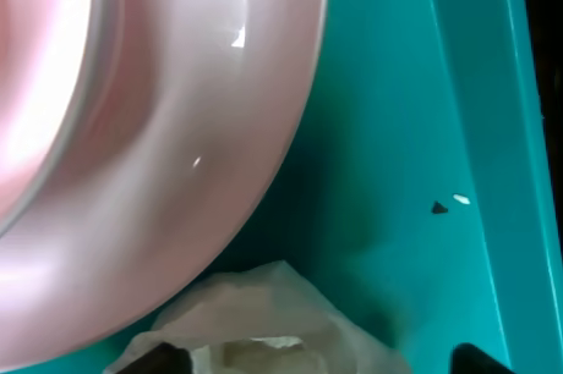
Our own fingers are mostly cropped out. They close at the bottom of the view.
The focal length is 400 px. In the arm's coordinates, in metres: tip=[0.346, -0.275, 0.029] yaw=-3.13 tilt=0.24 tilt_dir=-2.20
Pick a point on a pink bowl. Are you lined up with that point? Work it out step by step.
Pink bowl: at (0, 93)
Where the gripper would land: (315, 349)
Offset right in the image ~ -0.073 m
Offset up in the image ~ 0.062 m
Image right, in the arm's axes = (cos(yaw), sin(yaw)) = (cos(-3.13), sin(-3.13)) = (-1.000, -0.012)
Image up, in the arm's axes = (-sin(yaw), cos(yaw)) = (0.012, -1.000)
Move = offset right * image right + offset up * image up = -0.073 * (-1.000, -0.012) + 0.062 * (0.012, -1.000) = (0.074, -0.061) m
Target = tip + move = (0.346, -0.275) + (0.074, -0.061) = (0.420, -0.336) m
Distance to move = sqrt(0.074**2 + (-0.061)**2) = 0.096 m
Lined up (within 0.02 m)? 0.096 >= 0.02, so no
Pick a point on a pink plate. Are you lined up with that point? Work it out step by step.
Pink plate: at (158, 179)
Where the gripper would land: (315, 349)
Offset right in the image ~ -0.038 m
Offset up in the image ~ 0.040 m
Image right, in the arm's axes = (cos(yaw), sin(yaw)) = (cos(-3.13), sin(-3.13)) = (-1.000, -0.012)
Image up, in the arm's axes = (-sin(yaw), cos(yaw)) = (0.012, -1.000)
Move = offset right * image right + offset up * image up = -0.038 * (-1.000, -0.012) + 0.040 * (0.012, -1.000) = (0.038, -0.040) m
Target = tip + move = (0.346, -0.275) + (0.038, -0.040) = (0.384, -0.315) m
Distance to move = sqrt(0.038**2 + (-0.040)**2) = 0.055 m
Lined up (within 0.02 m)? 0.055 >= 0.02, so no
